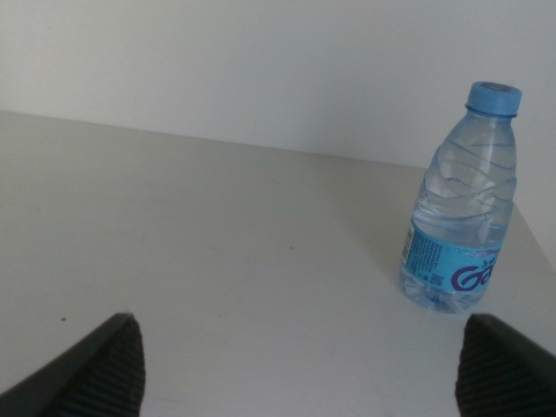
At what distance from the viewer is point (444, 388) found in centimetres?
32.5

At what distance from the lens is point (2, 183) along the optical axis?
50.2 cm

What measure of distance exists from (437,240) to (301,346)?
11.7 cm

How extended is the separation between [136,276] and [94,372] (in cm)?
31.1

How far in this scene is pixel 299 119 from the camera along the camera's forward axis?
0.628 m

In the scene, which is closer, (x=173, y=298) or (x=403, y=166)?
(x=173, y=298)

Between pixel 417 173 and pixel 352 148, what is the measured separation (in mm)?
83

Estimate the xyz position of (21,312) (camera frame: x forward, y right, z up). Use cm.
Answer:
(34.4, -16.9, -6.8)

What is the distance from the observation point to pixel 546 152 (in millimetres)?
609

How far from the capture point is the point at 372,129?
62.5 centimetres

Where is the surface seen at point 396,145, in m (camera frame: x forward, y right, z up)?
(0.632, 0.143, 0.076)

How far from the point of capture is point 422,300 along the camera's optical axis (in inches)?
15.29

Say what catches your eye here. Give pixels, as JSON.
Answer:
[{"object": "water bottle", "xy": [460, 214]}]

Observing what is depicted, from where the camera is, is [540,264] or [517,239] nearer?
[540,264]

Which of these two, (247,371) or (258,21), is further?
(258,21)

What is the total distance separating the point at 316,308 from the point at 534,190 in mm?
388

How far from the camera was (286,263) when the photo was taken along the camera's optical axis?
0.428 meters

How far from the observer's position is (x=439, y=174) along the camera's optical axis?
0.356 meters
